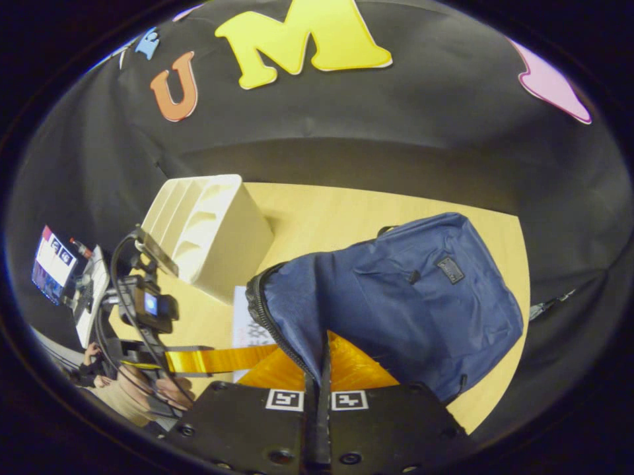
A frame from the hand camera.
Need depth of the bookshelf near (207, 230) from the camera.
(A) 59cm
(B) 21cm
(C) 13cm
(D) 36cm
D
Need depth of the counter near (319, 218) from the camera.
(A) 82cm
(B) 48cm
B
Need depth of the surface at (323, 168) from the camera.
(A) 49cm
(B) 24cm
A
